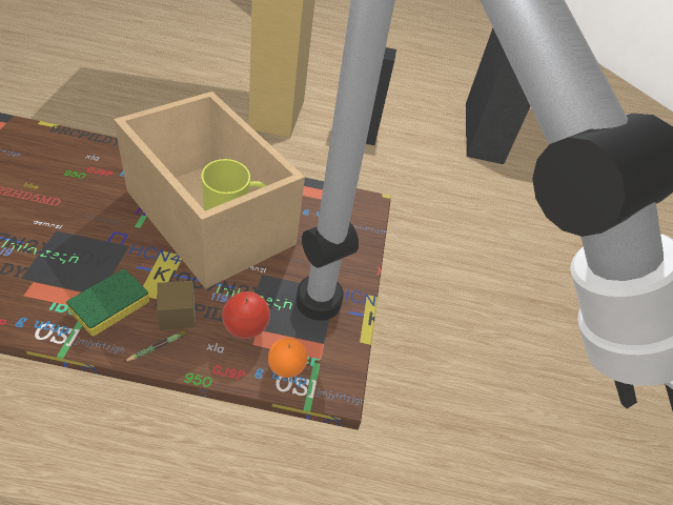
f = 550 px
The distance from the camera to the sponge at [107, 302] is 0.9 m.
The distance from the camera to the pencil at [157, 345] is 0.9 m.
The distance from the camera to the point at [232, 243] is 0.9 m.
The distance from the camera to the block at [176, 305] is 0.9 m.
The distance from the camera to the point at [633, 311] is 0.4 m.
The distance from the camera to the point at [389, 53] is 2.2 m.
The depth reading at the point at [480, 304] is 1.9 m.
